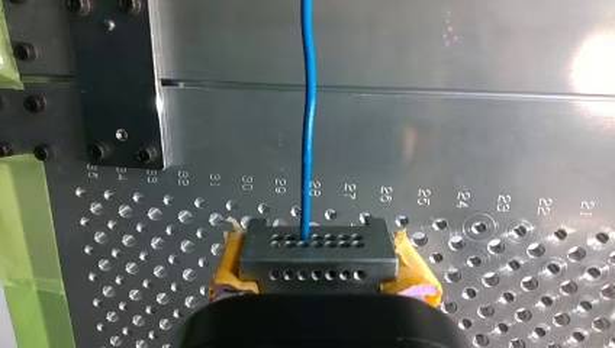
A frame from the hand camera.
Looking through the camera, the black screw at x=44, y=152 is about 27 centimeters away.
